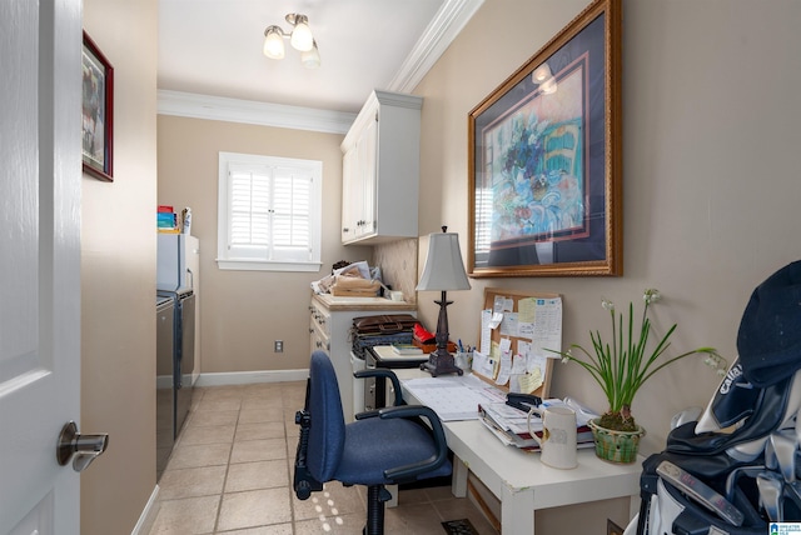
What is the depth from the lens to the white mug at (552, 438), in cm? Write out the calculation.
Edges: (556, 404), (556, 468)
True size across the view ≈ 16.9 cm
Apparent size = 468 − 404 = 64 px
Focal length ≈ 400 px
Depth = focal length × true size ÷ apparent size = 400 × 16.9 ÷ 64 = 105.6 cm
